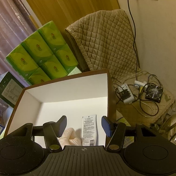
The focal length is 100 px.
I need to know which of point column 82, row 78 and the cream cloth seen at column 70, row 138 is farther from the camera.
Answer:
point column 82, row 78
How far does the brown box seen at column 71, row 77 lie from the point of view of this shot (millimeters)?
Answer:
282 millimeters
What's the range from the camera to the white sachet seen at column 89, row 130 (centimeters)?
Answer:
26.8 centimeters
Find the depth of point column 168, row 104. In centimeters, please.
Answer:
49.7 centimeters
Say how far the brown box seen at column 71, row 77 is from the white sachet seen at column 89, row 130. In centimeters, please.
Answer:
16.0 centimeters
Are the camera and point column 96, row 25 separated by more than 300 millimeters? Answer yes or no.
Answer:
yes
